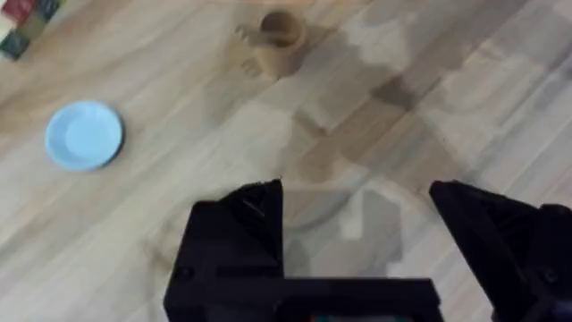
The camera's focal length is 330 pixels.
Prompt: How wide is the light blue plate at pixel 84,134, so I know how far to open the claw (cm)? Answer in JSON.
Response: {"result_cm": 8.4}

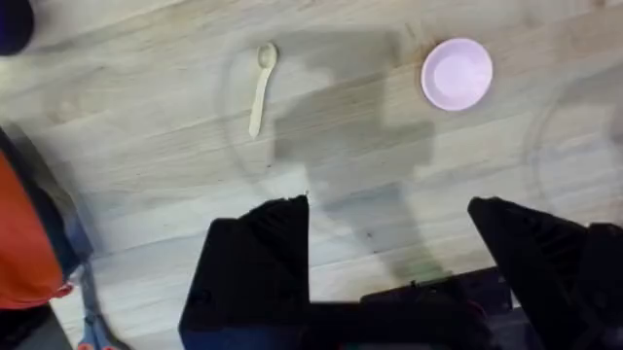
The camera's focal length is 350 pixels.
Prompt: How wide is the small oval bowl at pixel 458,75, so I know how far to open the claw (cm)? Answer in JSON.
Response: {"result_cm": 8.0}

